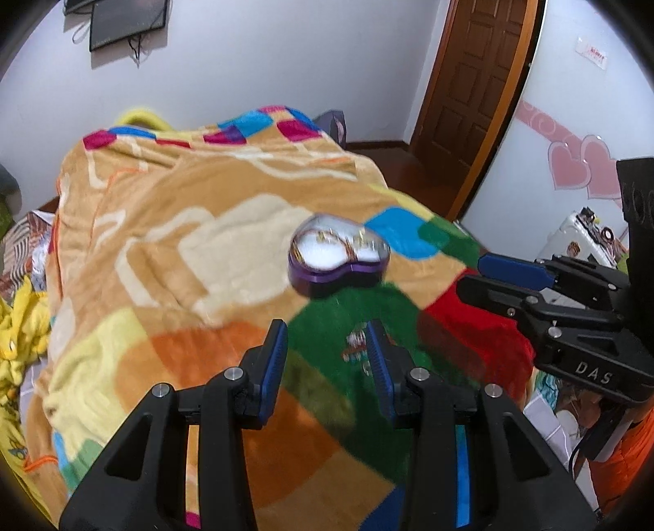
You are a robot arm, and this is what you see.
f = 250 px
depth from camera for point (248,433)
I'd estimate 123 millimeters.
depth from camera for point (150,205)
I'd estimate 278 millimeters.
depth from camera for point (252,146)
I'd estimate 622 millimeters.
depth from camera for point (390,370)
I'd estimate 83 millimeters.
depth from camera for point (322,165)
I'd estimate 510 millimeters.
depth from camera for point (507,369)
I'd estimate 196 millimeters.
